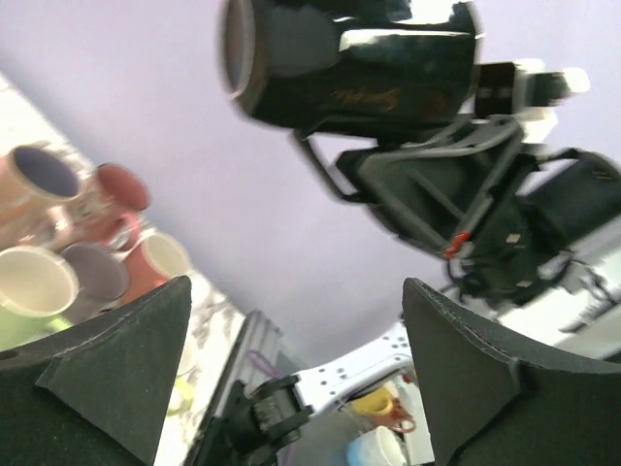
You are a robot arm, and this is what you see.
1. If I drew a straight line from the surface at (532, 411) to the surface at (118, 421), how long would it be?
Between the surface at (532, 411) and the surface at (118, 421), the distance is 92 millimetres.
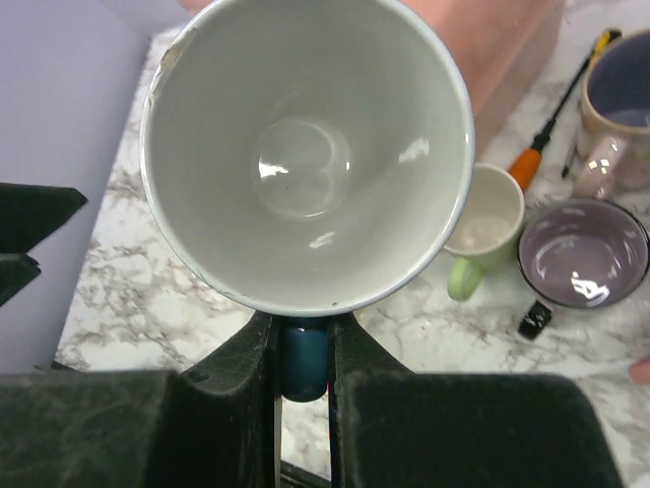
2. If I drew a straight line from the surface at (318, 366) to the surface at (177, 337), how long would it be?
Between the surface at (318, 366) and the surface at (177, 337), the distance is 552 millimetres.
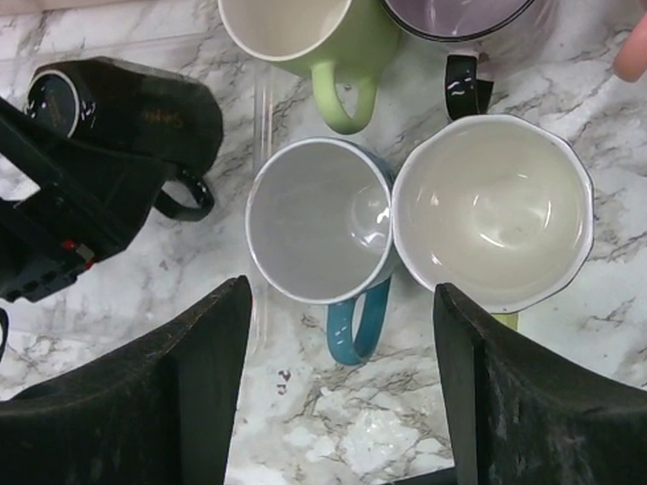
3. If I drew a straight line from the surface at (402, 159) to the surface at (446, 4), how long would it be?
Between the surface at (402, 159) and the surface at (446, 4), the distance is 101 millimetres.
